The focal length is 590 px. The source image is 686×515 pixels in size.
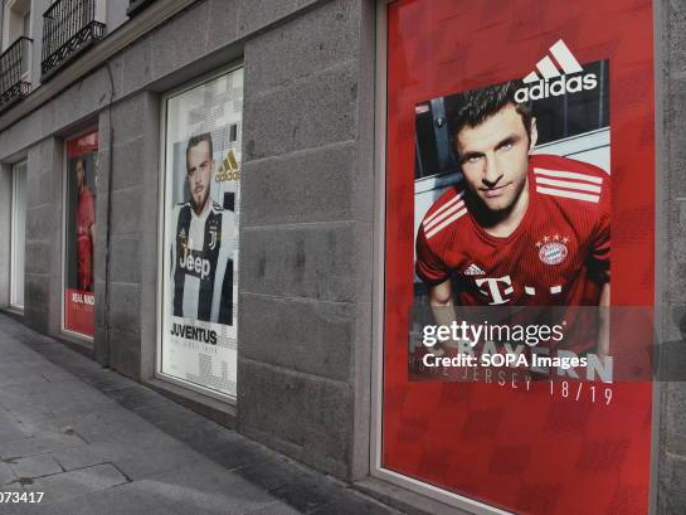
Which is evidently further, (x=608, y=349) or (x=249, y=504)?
(x=249, y=504)

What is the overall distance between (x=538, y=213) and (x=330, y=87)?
1860 millimetres

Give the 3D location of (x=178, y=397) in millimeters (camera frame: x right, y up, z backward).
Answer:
(-1708, -1447, -6073)

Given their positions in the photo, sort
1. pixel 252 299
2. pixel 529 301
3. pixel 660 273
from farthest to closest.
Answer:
1. pixel 252 299
2. pixel 529 301
3. pixel 660 273

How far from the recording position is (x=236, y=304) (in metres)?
5.67

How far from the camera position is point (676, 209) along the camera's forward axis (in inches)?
111

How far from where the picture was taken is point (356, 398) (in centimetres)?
410

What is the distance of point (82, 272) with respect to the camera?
8954 mm

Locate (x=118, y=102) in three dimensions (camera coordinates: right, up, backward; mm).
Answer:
(-2855, 1973, -7467)

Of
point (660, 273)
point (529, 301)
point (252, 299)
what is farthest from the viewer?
point (252, 299)

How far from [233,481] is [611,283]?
2.83m

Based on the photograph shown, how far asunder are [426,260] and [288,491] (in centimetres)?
184

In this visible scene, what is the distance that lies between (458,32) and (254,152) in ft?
6.85

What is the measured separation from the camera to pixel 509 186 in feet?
12.0

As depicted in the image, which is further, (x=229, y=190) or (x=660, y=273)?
(x=229, y=190)

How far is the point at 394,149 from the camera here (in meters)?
4.23

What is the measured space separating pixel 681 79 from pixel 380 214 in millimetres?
2057

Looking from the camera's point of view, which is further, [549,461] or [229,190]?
[229,190]

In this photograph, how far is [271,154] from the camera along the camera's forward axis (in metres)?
4.97

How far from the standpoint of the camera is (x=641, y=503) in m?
2.94

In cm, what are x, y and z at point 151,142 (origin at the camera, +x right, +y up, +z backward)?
(-224, 134, -687)

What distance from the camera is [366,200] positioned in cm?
426

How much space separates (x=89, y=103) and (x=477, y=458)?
23.7 ft
